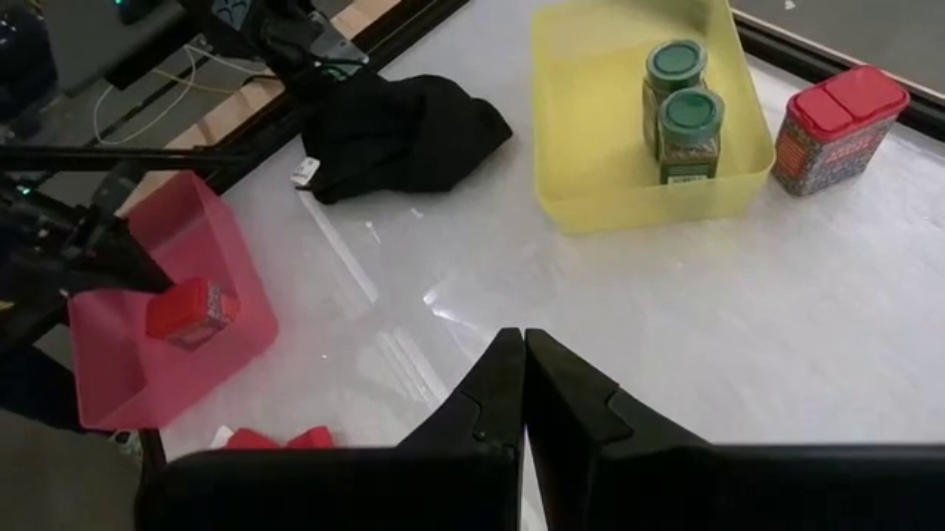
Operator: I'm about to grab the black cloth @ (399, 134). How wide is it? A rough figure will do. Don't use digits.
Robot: twelve centimetres
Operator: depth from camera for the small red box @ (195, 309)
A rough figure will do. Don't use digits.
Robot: forty-four centimetres
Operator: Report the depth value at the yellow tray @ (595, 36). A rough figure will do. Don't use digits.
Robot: fifty-three centimetres
